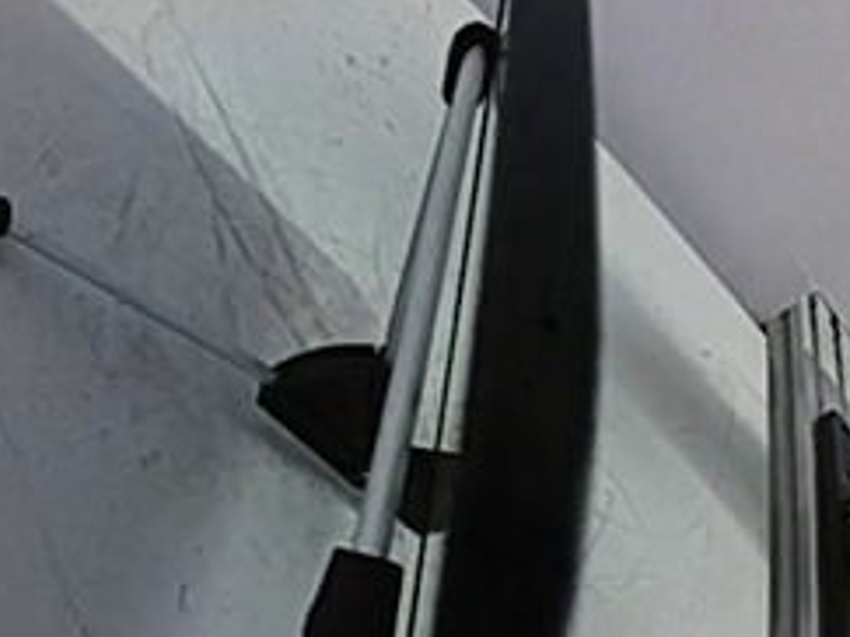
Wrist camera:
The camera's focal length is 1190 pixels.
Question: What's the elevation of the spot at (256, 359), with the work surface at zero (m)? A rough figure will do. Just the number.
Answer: 0.00

